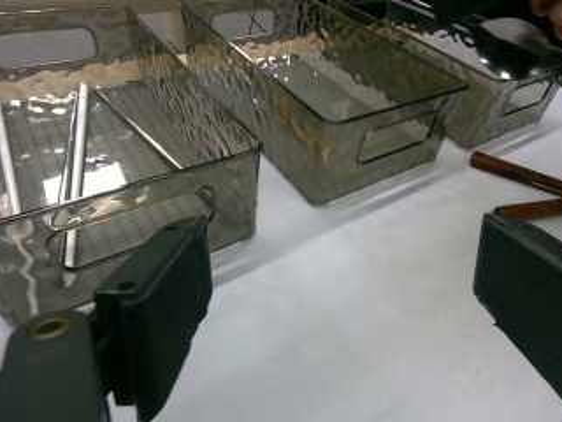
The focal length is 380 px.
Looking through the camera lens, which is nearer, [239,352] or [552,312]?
[552,312]

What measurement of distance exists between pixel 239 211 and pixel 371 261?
3.87 inches

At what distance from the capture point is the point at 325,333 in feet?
0.74

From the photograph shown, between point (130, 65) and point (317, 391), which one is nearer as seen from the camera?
point (317, 391)

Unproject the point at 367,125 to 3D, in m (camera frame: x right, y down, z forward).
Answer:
(0.062, -0.060, 0.265)

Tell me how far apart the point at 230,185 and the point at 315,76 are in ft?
0.96

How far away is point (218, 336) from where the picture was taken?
0.22 meters

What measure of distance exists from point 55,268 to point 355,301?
0.17 m

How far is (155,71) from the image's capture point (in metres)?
0.36

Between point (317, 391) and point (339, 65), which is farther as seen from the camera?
point (339, 65)

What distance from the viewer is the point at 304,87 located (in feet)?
1.46

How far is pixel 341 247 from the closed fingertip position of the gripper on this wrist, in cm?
16.4

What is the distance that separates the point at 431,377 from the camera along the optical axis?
8.13 inches

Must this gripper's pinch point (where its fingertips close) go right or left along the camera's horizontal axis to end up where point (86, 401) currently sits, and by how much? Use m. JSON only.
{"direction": "left", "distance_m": 0.044}

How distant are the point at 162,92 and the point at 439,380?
32.3cm

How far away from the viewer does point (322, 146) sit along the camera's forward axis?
26.2cm

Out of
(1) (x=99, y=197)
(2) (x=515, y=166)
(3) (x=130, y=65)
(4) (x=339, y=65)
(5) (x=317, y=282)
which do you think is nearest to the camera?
(1) (x=99, y=197)

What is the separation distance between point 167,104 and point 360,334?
0.27 meters

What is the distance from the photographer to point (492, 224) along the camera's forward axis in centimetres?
8.9

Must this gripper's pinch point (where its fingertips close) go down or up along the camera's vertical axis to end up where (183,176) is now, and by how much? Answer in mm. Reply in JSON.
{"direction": "up", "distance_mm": 26}

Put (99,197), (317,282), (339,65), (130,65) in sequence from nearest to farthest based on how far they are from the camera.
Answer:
(99,197) < (317,282) < (130,65) < (339,65)

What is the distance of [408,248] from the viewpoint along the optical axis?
27.6 cm

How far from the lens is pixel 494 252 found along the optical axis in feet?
0.29

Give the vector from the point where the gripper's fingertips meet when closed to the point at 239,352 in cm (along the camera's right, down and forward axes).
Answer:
(-4.2, 7.1, 10.2)

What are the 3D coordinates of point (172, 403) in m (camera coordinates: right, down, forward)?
(-0.053, 0.096, 0.194)

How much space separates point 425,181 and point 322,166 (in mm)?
118

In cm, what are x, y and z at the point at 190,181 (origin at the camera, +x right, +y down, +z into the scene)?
(-4.8, -1.5, 20.9)
